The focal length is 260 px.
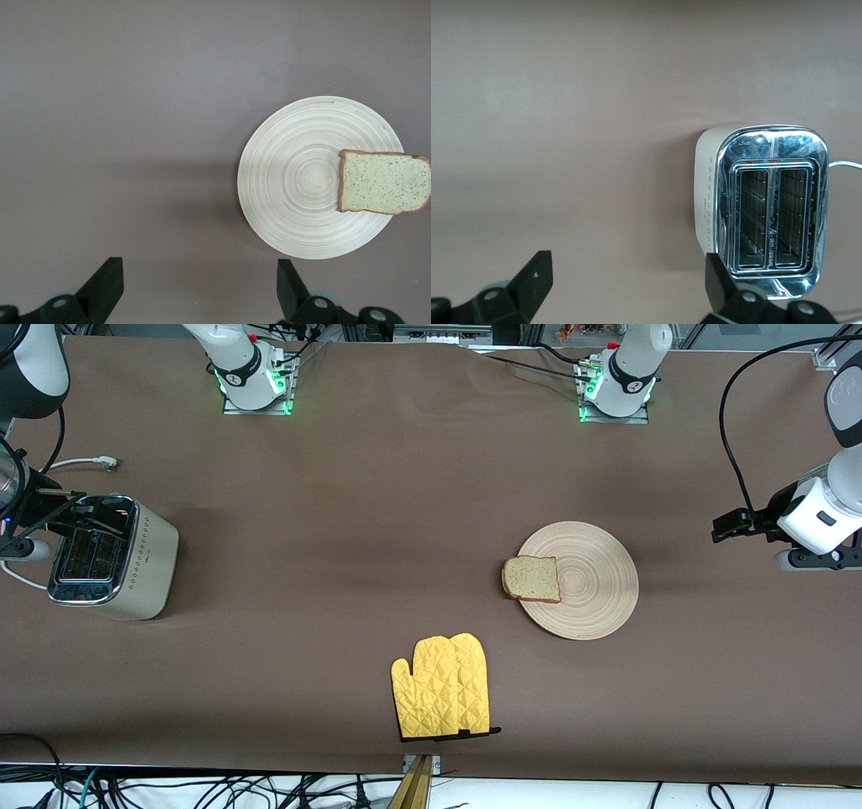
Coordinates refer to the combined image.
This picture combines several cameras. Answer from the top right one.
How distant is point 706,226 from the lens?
0.403 metres

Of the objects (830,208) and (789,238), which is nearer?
(789,238)

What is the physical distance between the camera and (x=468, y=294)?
1.821 feet

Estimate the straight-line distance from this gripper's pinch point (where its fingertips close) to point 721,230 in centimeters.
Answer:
22.1

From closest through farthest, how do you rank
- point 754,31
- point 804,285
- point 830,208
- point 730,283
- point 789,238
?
point 730,283, point 804,285, point 789,238, point 754,31, point 830,208

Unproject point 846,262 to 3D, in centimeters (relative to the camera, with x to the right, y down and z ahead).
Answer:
(42.0, 21.0, 54.8)

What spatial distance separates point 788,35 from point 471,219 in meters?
0.726

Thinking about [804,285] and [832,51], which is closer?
[804,285]

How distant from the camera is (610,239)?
0.541m

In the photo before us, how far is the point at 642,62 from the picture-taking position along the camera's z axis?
0.492 m

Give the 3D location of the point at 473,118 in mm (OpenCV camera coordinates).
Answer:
(-340, -87, 504)

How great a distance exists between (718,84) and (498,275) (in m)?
0.603

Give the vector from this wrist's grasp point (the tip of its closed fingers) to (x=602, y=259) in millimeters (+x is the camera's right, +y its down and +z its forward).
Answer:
(-84, 141, 383)

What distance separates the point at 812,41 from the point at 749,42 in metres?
0.119

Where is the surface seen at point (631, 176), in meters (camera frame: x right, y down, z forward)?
(-0.034, 0.028, 0.522)

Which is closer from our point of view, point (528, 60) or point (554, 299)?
point (528, 60)

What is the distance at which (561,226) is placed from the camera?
21.11 inches

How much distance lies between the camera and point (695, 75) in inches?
19.52

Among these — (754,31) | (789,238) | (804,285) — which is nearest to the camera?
(804,285)

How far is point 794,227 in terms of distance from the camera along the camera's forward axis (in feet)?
1.234

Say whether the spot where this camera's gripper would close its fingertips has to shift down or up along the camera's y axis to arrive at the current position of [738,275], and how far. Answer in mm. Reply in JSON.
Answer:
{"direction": "down", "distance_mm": 96}

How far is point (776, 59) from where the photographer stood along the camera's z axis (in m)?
0.493

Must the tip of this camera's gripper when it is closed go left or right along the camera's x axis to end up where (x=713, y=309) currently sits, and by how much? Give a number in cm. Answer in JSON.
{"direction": "right", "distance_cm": 4.5}

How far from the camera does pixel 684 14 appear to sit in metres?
0.480

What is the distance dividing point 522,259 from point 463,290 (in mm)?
148

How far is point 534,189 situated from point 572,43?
0.960 ft

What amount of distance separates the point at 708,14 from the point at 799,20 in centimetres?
17.3
